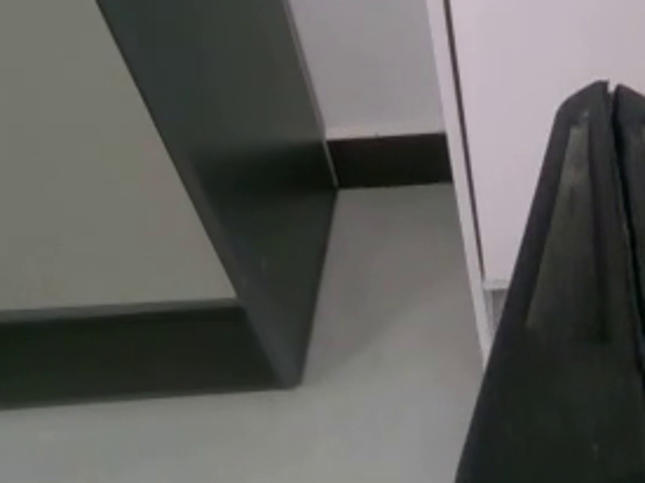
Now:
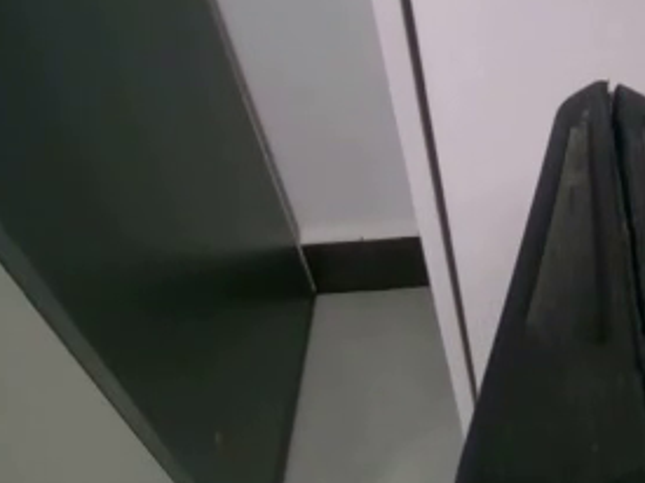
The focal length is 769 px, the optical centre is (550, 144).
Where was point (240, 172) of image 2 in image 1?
[279, 62]
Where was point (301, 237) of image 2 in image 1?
[326, 133]
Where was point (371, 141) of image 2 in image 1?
[388, 46]
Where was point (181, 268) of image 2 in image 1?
[238, 119]
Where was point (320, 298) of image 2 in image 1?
[341, 193]
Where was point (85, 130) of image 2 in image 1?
out of view
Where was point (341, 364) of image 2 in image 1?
[360, 244]
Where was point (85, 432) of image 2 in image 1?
[167, 231]
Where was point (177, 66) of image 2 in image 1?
out of view
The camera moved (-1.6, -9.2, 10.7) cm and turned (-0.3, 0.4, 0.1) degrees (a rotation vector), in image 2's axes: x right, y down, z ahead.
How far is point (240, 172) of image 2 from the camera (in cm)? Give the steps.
Match in image 1: (279, 62)
Lens distortion: small
Without the rotation = (279, 62) rotated by (0.3, -0.4, -0.1) degrees = (273, 58)
Disparity in y = 58 − 172 = -114 px
Pixels from centre = 58 − 144 = -86 px
Depth = (focal length × move down − pixels from centre × move ahead) / disparity = (769 × (-9.2) − (-86) × 10.7) / (-114) = (-7074.8 − (-920.2)) / (-114) = -6154.6 / (-114) = 54.0 cm
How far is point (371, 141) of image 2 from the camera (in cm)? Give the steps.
Match in image 1: (388, 46)
Lens distortion: small
Without the rotation = (388, 46) rotated by (0.3, -0.4, -0.1) degrees = (382, 42)
Disparity in y = 42 − 141 = -99 px
Pixels from centre = 42 − 144 = -102 px
Depth = (focal length × move down − pixels from centre × move ahead) / disparity = (769 × (-9.2) − (-102) × 10.7) / (-99) = (-7074.8 − (-1091.4)) / (-99) = -5983.4 / (-99) = 60.4 cm
